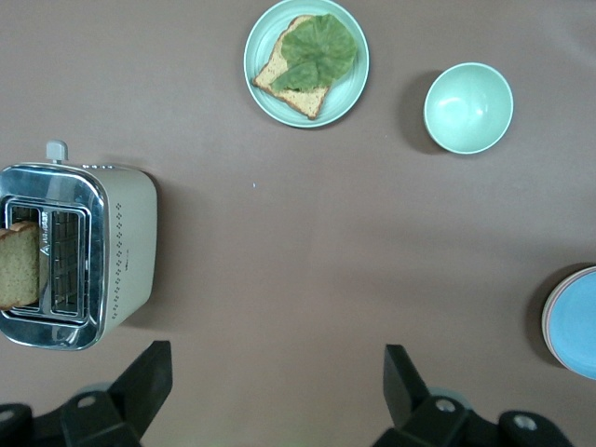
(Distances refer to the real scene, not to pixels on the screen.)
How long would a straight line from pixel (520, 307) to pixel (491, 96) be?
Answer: About 0.373 m
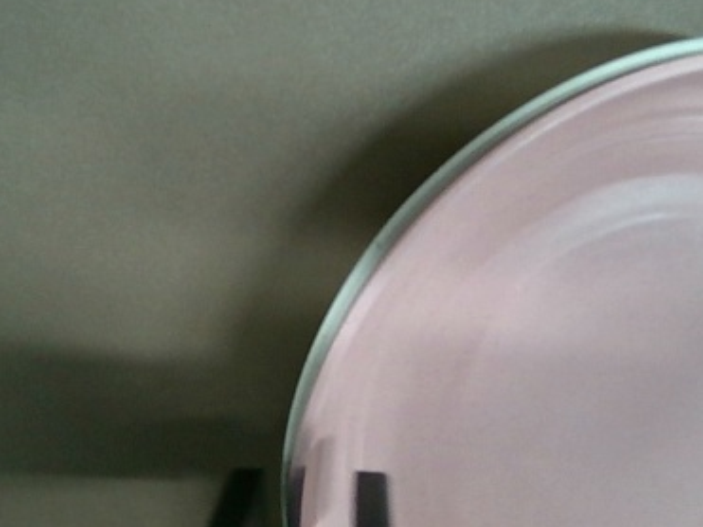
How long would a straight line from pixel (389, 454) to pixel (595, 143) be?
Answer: About 0.081 m
